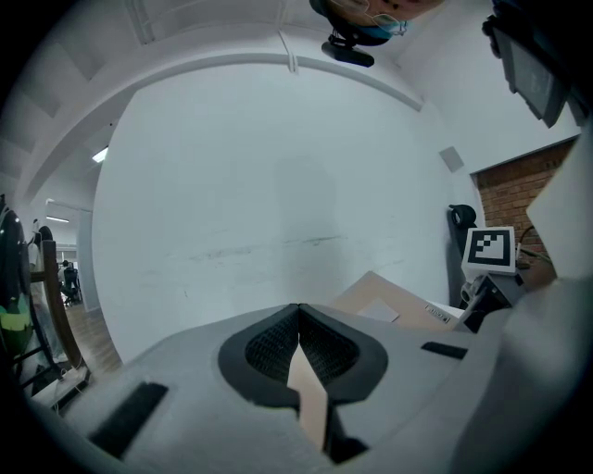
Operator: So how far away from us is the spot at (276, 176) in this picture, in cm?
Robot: About 46.0 cm.
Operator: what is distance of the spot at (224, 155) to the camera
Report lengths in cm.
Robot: About 42.4 cm.
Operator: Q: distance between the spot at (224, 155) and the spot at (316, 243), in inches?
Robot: About 17.7 in.
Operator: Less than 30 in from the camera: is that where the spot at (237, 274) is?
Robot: Yes.
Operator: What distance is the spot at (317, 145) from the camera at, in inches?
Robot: About 19.9 in.
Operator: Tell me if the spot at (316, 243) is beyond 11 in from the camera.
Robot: Yes.
